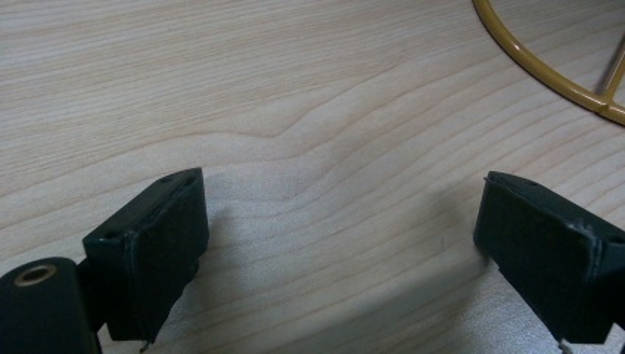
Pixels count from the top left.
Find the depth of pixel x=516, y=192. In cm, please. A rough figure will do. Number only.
7
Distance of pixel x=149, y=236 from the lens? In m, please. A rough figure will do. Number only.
0.06
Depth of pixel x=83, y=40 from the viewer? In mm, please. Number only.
139
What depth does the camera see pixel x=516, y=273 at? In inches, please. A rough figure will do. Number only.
3
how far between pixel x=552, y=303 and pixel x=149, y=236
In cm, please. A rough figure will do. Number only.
8
